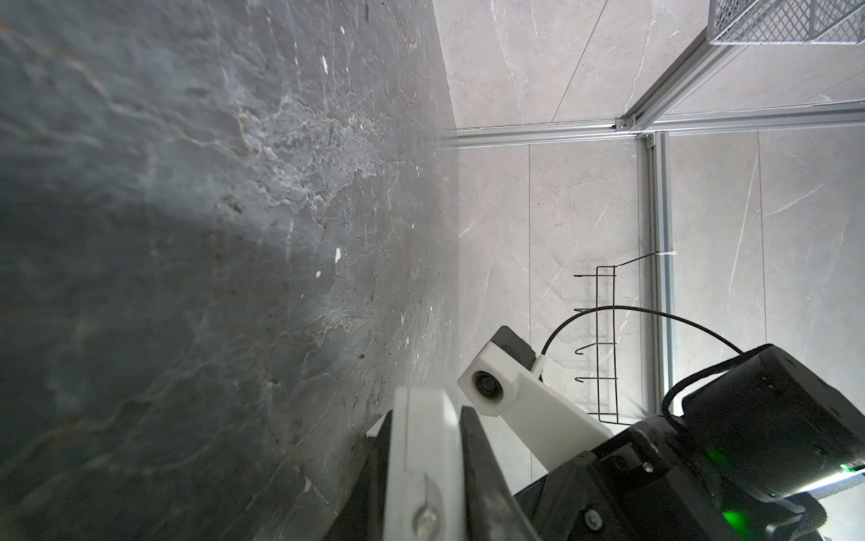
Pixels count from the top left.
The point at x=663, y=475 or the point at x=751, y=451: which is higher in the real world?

The point at x=751, y=451.

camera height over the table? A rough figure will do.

61 mm.

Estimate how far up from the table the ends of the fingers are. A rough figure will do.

44 mm.

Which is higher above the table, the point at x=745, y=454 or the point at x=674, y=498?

The point at x=745, y=454.

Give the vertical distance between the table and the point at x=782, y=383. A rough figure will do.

211 mm.

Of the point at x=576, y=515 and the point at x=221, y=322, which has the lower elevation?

The point at x=221, y=322.

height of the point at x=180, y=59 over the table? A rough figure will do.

0 mm.

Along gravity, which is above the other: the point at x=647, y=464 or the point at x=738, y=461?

The point at x=738, y=461.

